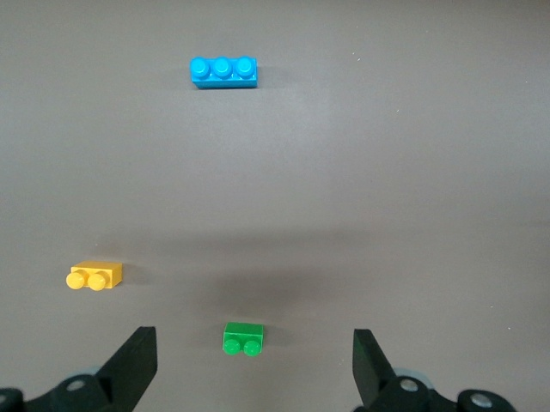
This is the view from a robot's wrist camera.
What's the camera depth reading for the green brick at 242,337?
52.9cm

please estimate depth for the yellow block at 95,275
49.5cm

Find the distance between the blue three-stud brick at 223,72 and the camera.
46.1cm

